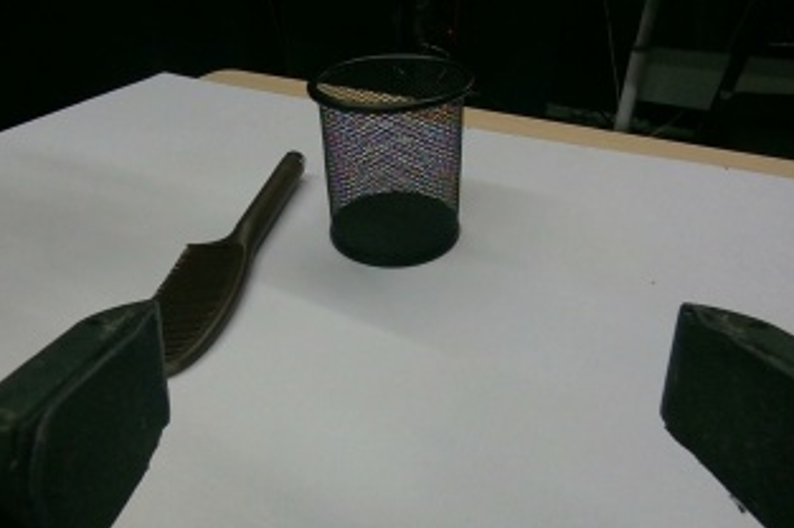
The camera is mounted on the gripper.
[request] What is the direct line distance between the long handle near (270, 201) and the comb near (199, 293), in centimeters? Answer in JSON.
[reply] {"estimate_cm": 9.2}
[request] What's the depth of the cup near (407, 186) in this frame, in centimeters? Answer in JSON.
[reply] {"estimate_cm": 29.7}
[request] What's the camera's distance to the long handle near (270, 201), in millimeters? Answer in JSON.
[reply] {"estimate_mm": 371}
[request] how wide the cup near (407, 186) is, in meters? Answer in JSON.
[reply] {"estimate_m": 0.074}
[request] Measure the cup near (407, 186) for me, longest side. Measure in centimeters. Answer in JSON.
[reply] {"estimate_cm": 12.4}
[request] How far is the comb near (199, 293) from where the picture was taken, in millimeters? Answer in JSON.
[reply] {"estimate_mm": 307}
